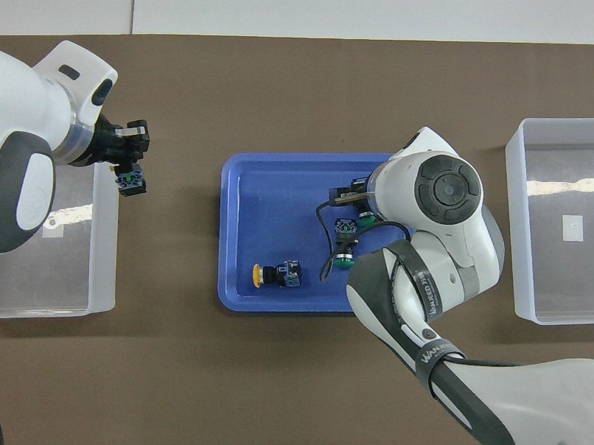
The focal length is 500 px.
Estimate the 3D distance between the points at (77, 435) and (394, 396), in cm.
52.2
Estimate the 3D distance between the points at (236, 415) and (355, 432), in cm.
20.0
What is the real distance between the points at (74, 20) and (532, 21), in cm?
85.1
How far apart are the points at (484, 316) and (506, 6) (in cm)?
57.8
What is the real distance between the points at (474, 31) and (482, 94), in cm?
12.3
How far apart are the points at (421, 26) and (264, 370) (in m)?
0.682
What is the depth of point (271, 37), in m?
0.930
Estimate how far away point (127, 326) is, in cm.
85.0
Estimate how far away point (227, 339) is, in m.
0.855
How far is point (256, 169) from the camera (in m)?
0.889
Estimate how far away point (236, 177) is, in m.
0.879
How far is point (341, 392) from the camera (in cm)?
84.8
